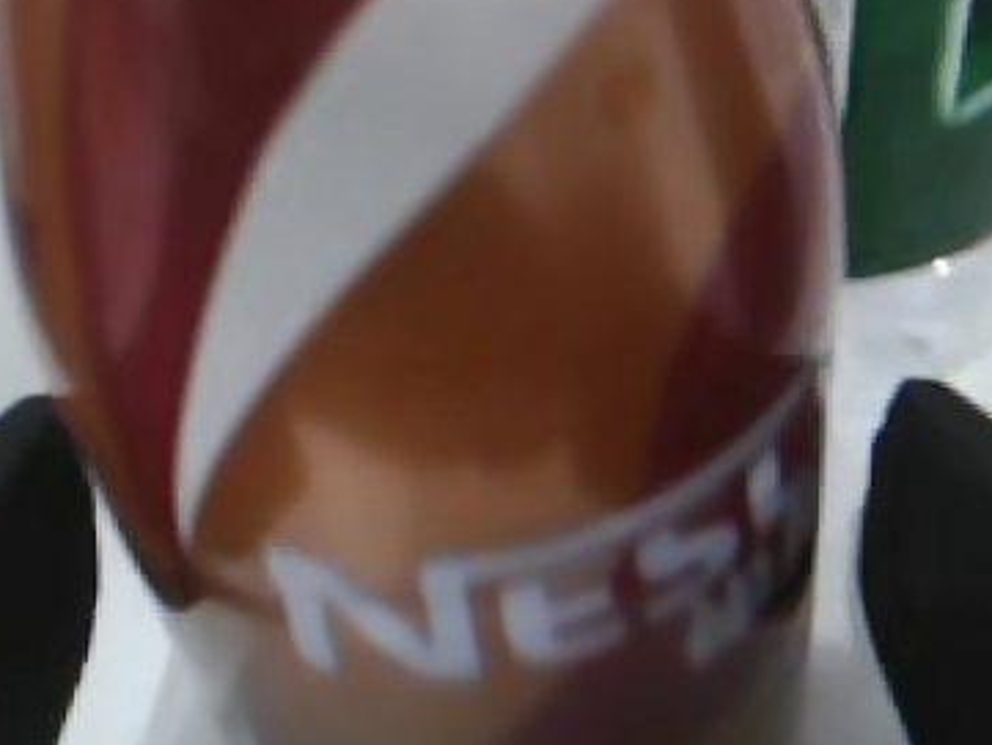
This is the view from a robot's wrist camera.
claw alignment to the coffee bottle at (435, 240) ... 0.3 centimeters left, then 4.2 centimeters up
